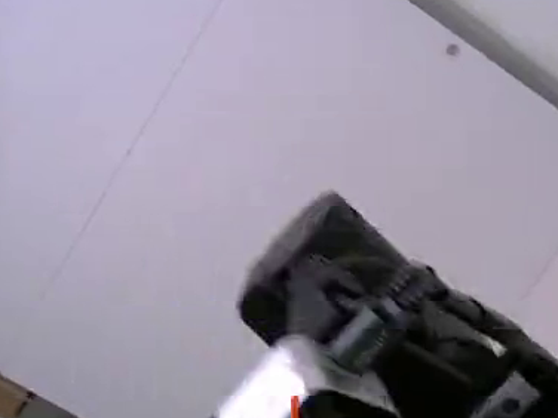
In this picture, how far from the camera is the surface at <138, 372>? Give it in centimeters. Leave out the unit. 85.1
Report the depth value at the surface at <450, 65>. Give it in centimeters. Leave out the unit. 82.6
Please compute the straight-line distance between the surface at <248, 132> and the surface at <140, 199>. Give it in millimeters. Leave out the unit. 178
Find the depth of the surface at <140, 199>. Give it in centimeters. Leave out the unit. 82.4
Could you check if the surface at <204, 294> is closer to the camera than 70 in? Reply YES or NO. YES.
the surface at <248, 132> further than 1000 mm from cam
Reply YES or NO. NO.
